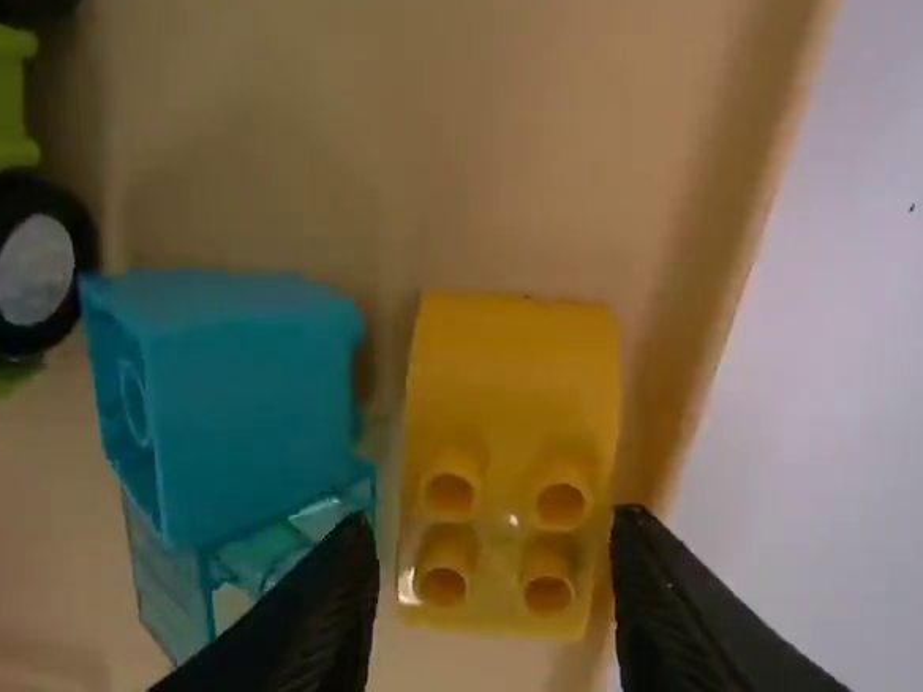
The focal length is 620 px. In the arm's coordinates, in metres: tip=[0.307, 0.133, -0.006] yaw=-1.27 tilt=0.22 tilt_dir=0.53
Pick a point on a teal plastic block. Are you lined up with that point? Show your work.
Teal plastic block: pixel (253, 394)
Where the gripper would land: (497, 537)
Gap right in the image: about -0.034 m
Gap up in the image: about 0.025 m
Image right, in the arm's axes = (cos(yaw), sin(yaw)) = (cos(-1.27), sin(-1.27)) = (0.296, -0.955)
Image up, in the arm's axes = (-sin(yaw), cos(yaw)) = (0.955, 0.296)
Move = gap right * image right + gap up * image up = -0.034 * (0.296, -0.955) + 0.025 * (0.955, 0.296) = (0.014, 0.040) m
New position = tip + move = (0.307, 0.133) + (0.014, 0.040) = (0.321, 0.173) m
Length of the move = sqrt(0.014^2 + 0.040^2) = 0.042 m
Lined up (within 0.02 m)? 0.042 >= 0.02, so no
